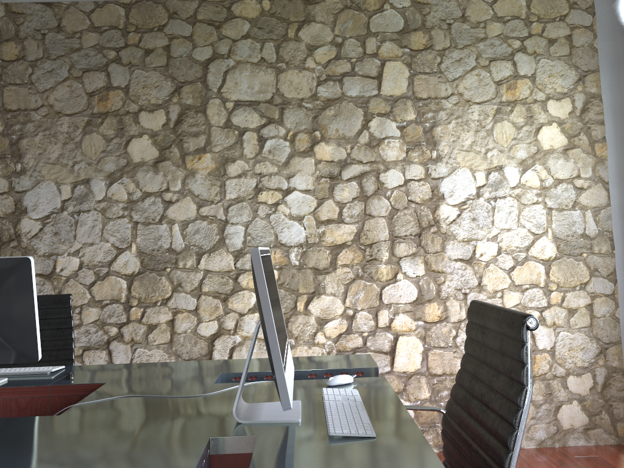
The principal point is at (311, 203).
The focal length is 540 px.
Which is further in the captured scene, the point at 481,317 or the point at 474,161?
the point at 474,161

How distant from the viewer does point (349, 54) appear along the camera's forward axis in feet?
11.0

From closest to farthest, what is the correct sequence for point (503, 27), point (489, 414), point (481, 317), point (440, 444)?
point (489, 414)
point (481, 317)
point (440, 444)
point (503, 27)

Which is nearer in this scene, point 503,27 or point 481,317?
point 481,317

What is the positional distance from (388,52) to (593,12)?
1.33m

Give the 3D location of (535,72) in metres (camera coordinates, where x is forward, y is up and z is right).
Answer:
(3.36, 0.82, 1.39)

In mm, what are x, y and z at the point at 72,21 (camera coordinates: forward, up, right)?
(3322, 1122, -1473)

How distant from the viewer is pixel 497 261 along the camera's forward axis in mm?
3255

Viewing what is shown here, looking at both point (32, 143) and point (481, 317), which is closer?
point (481, 317)

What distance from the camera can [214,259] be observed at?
3210mm

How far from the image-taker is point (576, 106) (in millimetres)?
3351

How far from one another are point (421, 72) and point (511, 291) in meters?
1.44

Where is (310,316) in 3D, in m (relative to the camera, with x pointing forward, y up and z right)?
(3.19, -0.67, -0.01)

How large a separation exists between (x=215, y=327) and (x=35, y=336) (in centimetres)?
122

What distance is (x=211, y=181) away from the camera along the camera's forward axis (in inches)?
128

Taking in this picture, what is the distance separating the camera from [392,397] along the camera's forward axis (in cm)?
170

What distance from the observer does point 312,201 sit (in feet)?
10.7

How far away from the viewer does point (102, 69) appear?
3300 millimetres

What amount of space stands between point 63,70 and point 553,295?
129 inches

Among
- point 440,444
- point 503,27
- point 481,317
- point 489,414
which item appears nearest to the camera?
point 489,414

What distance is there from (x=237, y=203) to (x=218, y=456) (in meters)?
1.98

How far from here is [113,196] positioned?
3.23 m

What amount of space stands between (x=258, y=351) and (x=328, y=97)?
1.59 meters
